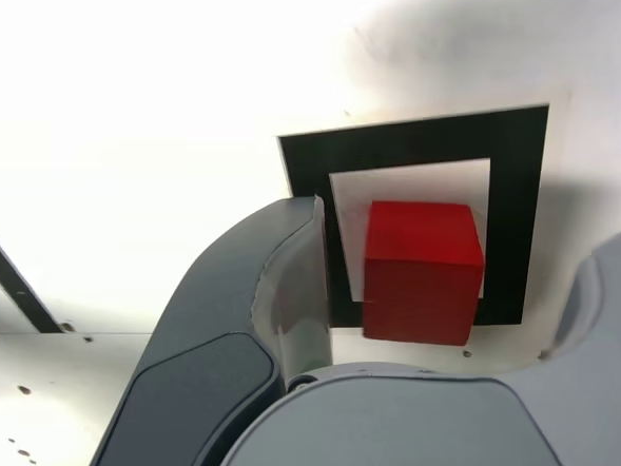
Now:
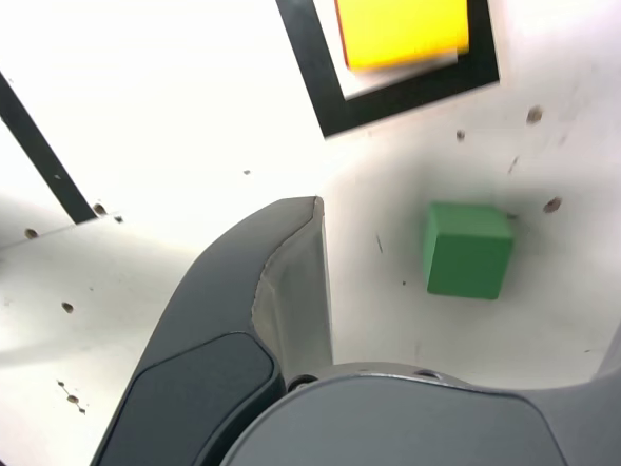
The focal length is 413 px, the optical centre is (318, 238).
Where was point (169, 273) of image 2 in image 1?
hidden
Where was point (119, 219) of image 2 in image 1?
[89, 339]
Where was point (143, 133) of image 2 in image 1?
[124, 280]
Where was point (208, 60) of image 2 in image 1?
[205, 238]
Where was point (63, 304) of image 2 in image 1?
[20, 387]
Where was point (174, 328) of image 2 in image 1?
on the gripper
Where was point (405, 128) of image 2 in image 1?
hidden
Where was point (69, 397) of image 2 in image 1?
[19, 451]
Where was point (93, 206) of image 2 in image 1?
[60, 323]
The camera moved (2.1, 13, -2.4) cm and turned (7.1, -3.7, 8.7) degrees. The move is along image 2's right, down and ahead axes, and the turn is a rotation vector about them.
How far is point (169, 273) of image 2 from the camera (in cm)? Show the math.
Same point in image 1: hidden, so can't triangulate
Depth ≈ 30.0 cm
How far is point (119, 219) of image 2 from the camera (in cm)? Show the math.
Same point in image 1: (89, 339)
Lens distortion: small
With the camera's turn undone = (89, 339) rotated by (-7.1, 3.7, -8.7) degrees = (135, 423)
Parallax in y = 423 - 219 = 204 px
Pixels from centre = 423 - 238 = 185 px
Depth = (focal length × move down - pixels from centre × move ahead) / parallax = (413 × 13 - 185 × (-2.4)) / 204 = (5369 - (-444)) / 204 = 5813 / 204 = 28.5 cm
